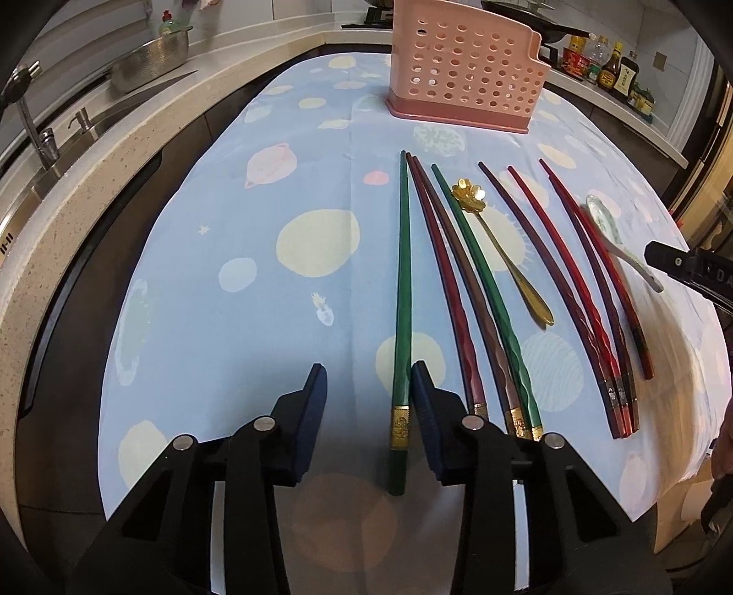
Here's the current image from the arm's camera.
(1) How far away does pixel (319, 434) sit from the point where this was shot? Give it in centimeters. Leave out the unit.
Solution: 11.1
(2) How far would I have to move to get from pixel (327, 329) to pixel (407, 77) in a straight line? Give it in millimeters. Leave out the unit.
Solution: 264
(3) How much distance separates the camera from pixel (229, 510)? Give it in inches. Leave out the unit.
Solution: 1.7
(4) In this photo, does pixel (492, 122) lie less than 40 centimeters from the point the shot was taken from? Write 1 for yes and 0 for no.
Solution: 1
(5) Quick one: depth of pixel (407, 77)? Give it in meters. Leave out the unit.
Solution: 0.222
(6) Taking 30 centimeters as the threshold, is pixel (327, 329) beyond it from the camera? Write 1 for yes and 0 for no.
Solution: 0
